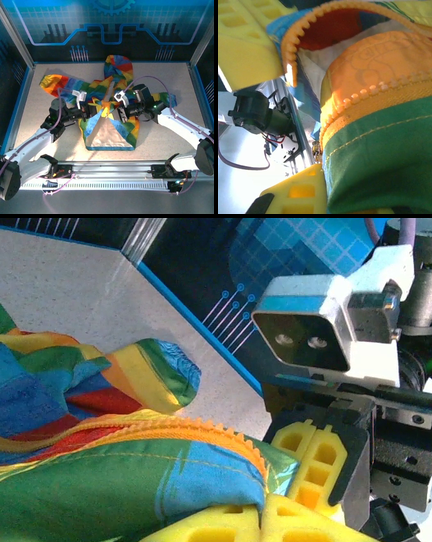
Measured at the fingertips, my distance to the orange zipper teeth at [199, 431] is 3.0 centimeters.
